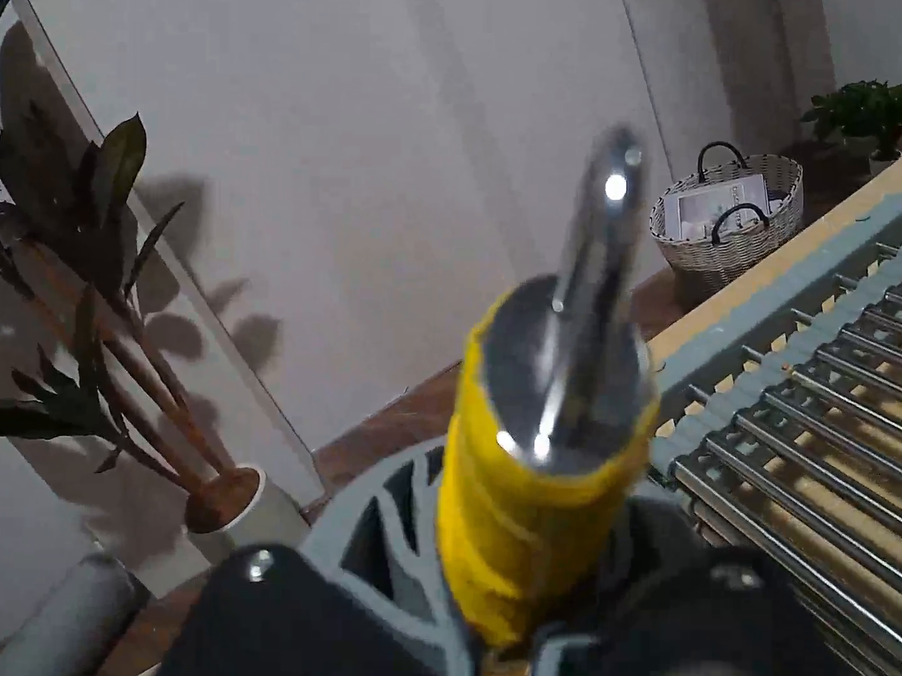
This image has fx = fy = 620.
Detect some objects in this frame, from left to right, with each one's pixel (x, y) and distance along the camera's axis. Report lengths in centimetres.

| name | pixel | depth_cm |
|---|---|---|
| white wicker basket | [703, 267] | 139.0 |
| potted plant | [847, 111] | 188.2 |

